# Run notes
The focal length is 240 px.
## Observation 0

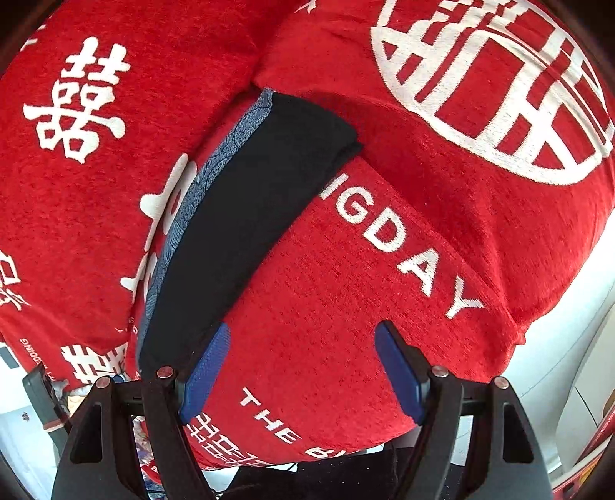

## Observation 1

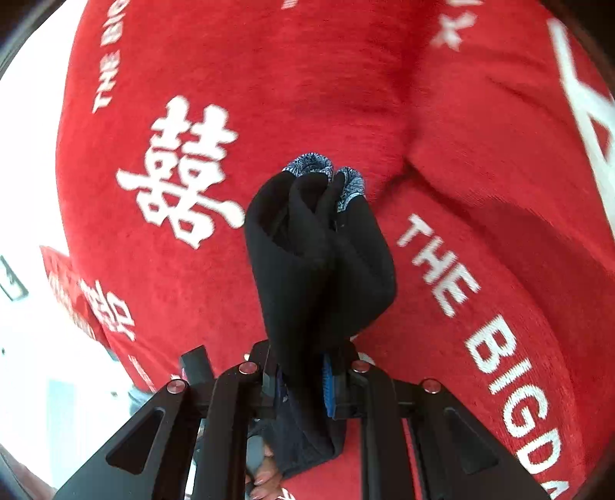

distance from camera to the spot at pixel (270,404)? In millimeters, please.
70 millimetres.

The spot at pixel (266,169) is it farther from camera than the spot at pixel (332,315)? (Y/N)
Y.

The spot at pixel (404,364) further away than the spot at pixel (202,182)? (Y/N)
N.

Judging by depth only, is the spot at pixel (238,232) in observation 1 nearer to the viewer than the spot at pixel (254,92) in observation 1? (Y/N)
N.

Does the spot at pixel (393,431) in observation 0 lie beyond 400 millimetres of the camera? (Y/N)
N.

